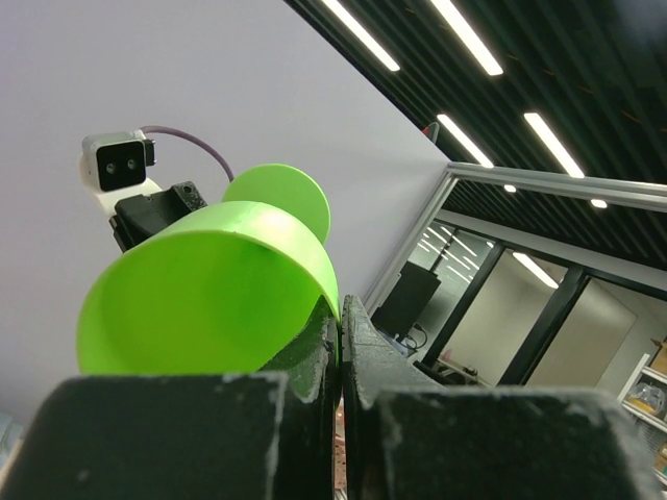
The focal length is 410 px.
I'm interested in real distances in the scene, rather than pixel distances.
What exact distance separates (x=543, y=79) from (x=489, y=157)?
49.72 inches

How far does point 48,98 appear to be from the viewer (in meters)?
0.643

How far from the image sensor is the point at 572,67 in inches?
85.34

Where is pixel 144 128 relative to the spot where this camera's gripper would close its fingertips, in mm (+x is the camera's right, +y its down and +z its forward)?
(-336, -230, 548)

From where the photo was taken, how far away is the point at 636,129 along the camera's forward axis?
225.0 cm

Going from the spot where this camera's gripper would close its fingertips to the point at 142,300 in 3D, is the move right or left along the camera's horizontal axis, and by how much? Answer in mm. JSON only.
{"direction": "left", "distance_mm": 77}

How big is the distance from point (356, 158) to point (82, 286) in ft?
1.966

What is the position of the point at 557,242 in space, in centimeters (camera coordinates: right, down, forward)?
(234.3, -9.2, 434.1)

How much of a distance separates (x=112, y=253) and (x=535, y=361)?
4.294m

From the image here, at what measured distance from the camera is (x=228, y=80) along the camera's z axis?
0.743 m

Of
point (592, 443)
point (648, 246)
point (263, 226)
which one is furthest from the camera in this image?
point (648, 246)

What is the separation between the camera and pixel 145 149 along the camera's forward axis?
1.165ft

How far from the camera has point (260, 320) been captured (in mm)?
190

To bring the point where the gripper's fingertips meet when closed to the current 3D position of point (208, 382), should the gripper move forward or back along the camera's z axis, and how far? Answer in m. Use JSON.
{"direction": "back", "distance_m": 0.115}

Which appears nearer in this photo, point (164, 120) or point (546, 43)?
point (164, 120)

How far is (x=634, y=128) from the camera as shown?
7.393 feet

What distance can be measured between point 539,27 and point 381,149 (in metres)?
1.698

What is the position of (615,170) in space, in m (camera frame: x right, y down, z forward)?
(1.846, -0.537, 2.687)

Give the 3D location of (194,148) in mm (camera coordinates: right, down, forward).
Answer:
(-266, -188, 747)

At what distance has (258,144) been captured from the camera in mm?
800

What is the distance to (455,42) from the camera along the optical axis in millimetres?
2508

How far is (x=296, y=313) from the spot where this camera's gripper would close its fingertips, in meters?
0.044

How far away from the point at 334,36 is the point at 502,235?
2.902 metres

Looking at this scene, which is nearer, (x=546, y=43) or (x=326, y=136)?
(x=326, y=136)

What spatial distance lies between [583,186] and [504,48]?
1972 mm

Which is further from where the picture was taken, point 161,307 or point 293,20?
point 293,20

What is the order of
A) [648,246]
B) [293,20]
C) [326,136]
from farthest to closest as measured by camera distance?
[648,246], [326,136], [293,20]
